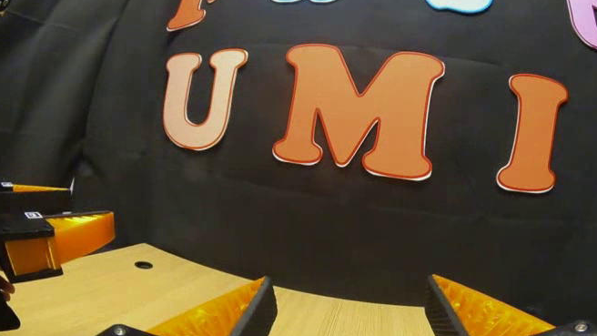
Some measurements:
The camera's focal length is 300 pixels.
Q1. which one is more distant pixel (464, 185) or pixel (116, 129)
A1. pixel (116, 129)

Q2. quick q: pixel (233, 32) under 500 millimeters from the cam?
A2. no

Q3. camera to pixel (508, 17) distance pls
Report lengths in millimeters.
A3. 475

Q4. How far away from the viewer does pixel (530, 291) sit in millimeters?
A4. 511

Q5. I need the actual distance from pixel (247, 103) to pixel (233, 32), not the on-screen one. Report lengths in millimeters.
A5. 251

Q6. What distance is pixel (247, 103) from the camera at in millimeters?
A6. 722

